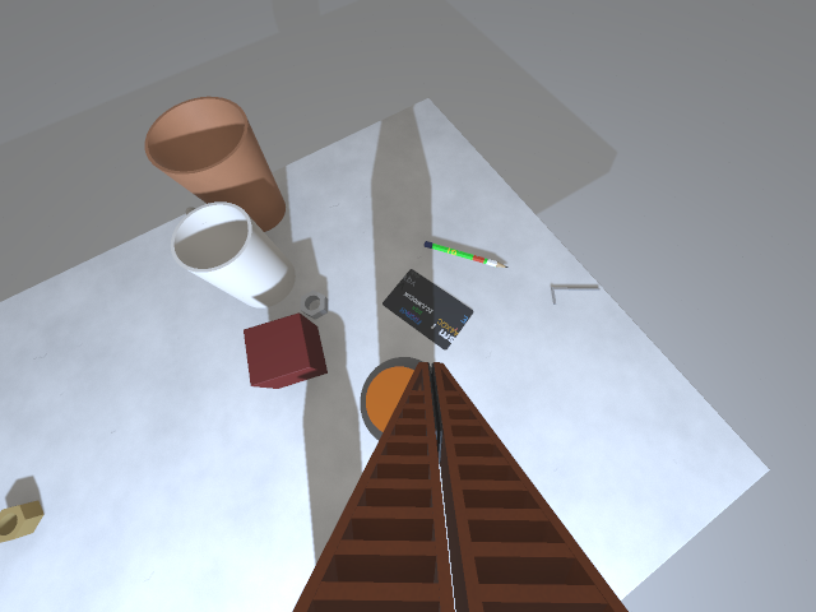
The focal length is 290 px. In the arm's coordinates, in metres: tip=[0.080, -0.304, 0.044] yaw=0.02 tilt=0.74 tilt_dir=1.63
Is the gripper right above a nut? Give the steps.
Nut: at (310, 300)
Spot straight below the gripper: (426, 382)
Offset right in the picture ≈ -0.122 m
Offset up in the picture ≈ 0.094 m
Picture right, in the arm's axes = (cos(yaw), sin(yaw)) = (cos(0.02), sin(0.02)) = (1.000, 0.020)
Picture up, in the arm's axes = (-sin(yaw), cos(yaw)) = (-0.020, 1.000)
Move = offset right × picture right + offset up × picture up = -0.122 × (1.000, 0.020) + 0.094 × (-0.020, 1.000) = (-0.124, 0.092) m
Goal = tip + move = (0.080, -0.304) + (-0.124, 0.092) = (-0.044, -0.212) m
Distance to move = √((-0.124)² + 0.092²) = 0.154 m
Lined up (within 0.02 m)? 0.154 ≥ 0.02, so no
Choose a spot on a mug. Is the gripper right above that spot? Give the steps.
Mug: at (219, 242)
Spot straight below the gripper: (426, 382)
Offset right in the picture ≈ -0.204 m
Offset up in the picture ≈ 0.139 m
Picture right, in the arm's axes = (cos(yaw), sin(yaw)) = (cos(0.02), sin(0.02)) = (1.000, 0.020)
Picture up, in the arm's axes = (-sin(yaw), cos(yaw)) = (-0.020, 1.000)
Move = offset right × picture right + offset up × picture up = -0.204 × (1.000, 0.020) + 0.139 × (-0.020, 1.000) = (-0.207, 0.135) m
Goal = tip + move = (0.080, -0.304) + (-0.207, 0.135) = (-0.127, -0.169) m
Distance to move = √((-0.207)² + 0.135²) = 0.247 m
Lined up (within 0.02 m)? 0.247 ≥ 0.02, so no
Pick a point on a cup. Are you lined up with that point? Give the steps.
Cup: at (207, 143)
Spot straight below the gripper: (426, 382)
Offset right in the picture ≈ -0.226 m
Offset up in the picture ≈ 0.244 m
Picture right, in the arm's axes = (cos(yaw), sin(yaw)) = (cos(0.02), sin(0.02)) = (1.000, 0.020)
Picture up, in the arm's axes = (-sin(yaw), cos(yaw)) = (-0.020, 1.000)
Move = offset right × picture right + offset up × picture up = -0.226 × (1.000, 0.020) + 0.244 × (-0.020, 1.000) = (-0.231, 0.239) m
Goal = tip + move = (0.080, -0.304) + (-0.231, 0.239) = (-0.151, -0.065) m
Distance to move = √((-0.231)² + 0.239²) = 0.332 m
Lined up (within 0.02 m)? 0.332 ≥ 0.02, so no
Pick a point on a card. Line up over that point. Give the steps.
Card: at (429, 309)
Spot straight below the gripper: (426, 382)
Offset right in the picture ≈ 0.007 m
Offset up in the picture ≈ 0.086 m
Picture right, in the arm's axes = (cos(yaw), sin(yaw)) = (cos(0.02), sin(0.02)) = (1.000, 0.020)
Picture up, in the arm's axes = (-sin(yaw), cos(yaw)) = (-0.020, 1.000)
Move = offset right × picture right + offset up × picture up = 0.007 × (1.000, 0.020) + 0.086 × (-0.020, 1.000) = (0.005, 0.086) m
Goal = tip + move = (0.080, -0.304) + (0.005, 0.086) = (0.085, -0.218) m
Distance to move = √(0.005² + 0.086²) = 0.086 m
Already lined up (within 0.02 m)? 0.086 ≥ 0.02, so no
